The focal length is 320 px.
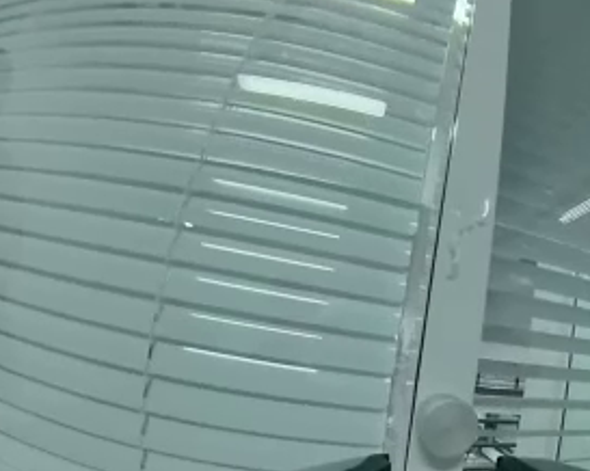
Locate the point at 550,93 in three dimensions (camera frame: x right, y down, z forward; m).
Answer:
(0.200, -0.135, 0.216)

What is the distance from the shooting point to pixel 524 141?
0.203 meters

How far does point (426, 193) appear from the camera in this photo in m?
0.181

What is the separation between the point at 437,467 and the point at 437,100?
0.228 m

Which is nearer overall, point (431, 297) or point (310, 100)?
point (431, 297)

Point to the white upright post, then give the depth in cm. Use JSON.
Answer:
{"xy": [454, 230], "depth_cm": 16.3}

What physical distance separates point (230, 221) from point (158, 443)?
0.122 metres

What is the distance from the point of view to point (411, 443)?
0.435ft

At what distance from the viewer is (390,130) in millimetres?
199

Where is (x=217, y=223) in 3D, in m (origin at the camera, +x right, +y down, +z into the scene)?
(-0.042, -0.007, 0.194)

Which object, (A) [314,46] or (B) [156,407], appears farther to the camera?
(A) [314,46]

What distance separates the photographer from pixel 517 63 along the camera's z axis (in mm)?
228

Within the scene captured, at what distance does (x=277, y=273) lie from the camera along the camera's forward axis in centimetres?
18.1

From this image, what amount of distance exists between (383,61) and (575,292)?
215 mm

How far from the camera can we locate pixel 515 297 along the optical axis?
170 millimetres

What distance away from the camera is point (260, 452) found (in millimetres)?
154

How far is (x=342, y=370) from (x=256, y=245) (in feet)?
0.265
